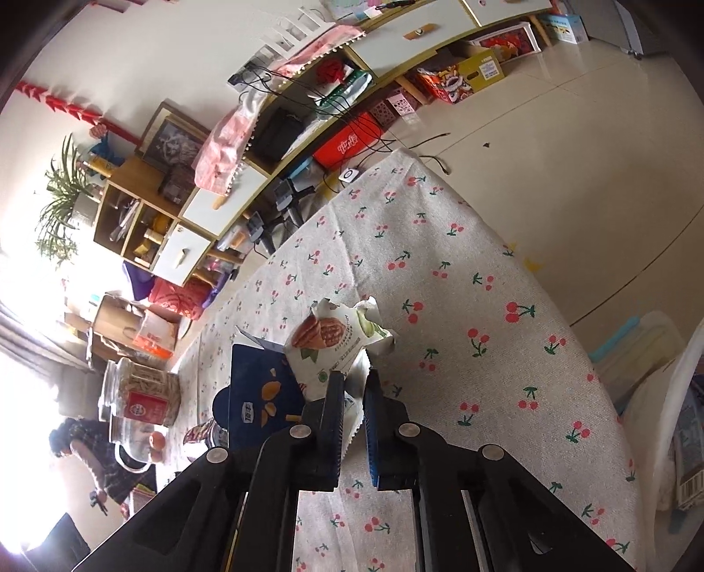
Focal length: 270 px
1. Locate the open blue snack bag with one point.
[260, 396]
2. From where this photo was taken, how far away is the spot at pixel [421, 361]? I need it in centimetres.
15.1 cm.
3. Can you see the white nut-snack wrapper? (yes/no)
Yes.
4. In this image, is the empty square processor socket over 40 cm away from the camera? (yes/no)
There isn't an empty square processor socket in this view.
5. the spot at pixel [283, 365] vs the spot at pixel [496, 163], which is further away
The spot at pixel [496, 163].
